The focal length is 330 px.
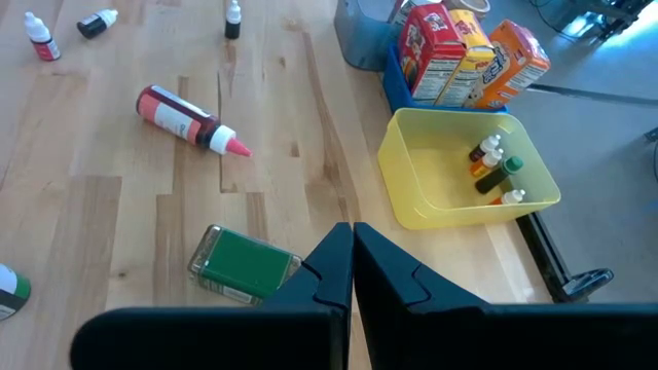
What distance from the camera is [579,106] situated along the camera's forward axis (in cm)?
222.0

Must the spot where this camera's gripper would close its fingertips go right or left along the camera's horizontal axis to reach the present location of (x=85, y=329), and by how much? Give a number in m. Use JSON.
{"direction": "left", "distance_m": 0.036}

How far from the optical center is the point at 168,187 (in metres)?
0.317

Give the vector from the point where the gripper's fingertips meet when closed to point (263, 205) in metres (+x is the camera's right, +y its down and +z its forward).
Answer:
(-0.073, 0.003, 0.227)

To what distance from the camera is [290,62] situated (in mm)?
448

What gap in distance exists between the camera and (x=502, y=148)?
0.425 meters

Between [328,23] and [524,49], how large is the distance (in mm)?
280

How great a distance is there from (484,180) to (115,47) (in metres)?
0.467

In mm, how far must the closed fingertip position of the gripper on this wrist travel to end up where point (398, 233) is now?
265

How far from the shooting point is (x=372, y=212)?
0.368 m

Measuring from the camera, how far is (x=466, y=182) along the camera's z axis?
43.1cm

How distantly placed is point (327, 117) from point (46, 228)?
299 mm

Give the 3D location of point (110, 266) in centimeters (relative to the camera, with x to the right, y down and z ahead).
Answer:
(-17.6, 6.8, 27.1)

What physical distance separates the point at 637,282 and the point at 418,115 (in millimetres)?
1920

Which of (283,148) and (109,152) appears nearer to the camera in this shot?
(109,152)

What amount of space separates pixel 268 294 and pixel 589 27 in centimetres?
366.2

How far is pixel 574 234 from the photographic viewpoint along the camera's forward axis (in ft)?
5.324

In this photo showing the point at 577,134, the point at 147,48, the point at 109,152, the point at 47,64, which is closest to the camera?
the point at 109,152

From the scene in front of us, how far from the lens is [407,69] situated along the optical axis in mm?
405

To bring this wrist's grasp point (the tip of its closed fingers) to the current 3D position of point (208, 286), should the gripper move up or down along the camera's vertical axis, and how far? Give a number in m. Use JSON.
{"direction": "down", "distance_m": 0.063}

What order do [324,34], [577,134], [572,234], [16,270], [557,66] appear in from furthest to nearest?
[557,66] → [577,134] → [572,234] → [324,34] → [16,270]

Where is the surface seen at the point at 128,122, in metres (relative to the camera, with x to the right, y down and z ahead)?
(-0.202, -0.062, 0.337)

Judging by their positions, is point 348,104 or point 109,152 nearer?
point 109,152

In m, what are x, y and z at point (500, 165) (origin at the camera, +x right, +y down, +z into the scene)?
(0.219, -0.022, 0.418)

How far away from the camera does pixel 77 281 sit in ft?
0.852

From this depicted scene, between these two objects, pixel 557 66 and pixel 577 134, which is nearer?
pixel 577 134

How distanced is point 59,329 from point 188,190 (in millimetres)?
142
